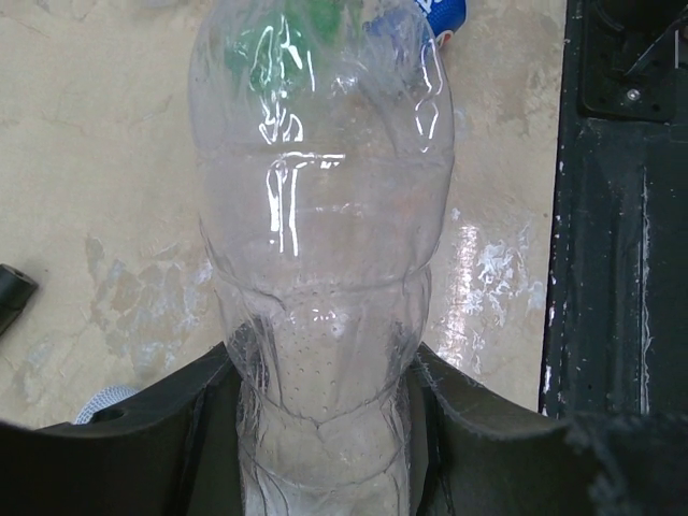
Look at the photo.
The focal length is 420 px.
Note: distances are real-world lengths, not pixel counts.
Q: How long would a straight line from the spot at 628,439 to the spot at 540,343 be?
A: 27.9 cm.
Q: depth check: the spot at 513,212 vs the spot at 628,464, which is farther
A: The spot at 513,212.
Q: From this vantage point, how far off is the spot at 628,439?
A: 3.3 cm.
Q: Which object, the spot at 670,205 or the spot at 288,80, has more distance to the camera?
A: The spot at 670,205.
